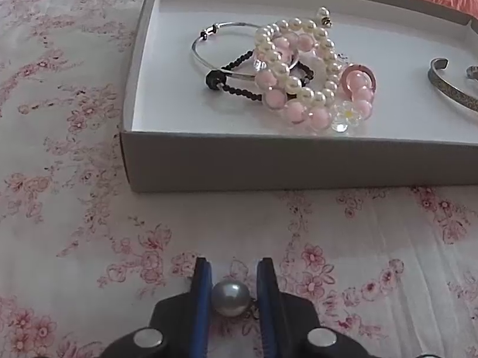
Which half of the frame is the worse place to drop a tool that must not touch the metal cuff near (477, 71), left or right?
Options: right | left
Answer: right
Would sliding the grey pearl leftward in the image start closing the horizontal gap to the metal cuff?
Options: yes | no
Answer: no
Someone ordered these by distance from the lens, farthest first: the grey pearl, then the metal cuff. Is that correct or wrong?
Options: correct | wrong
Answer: wrong
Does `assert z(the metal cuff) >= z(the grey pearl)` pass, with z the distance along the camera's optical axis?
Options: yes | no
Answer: yes
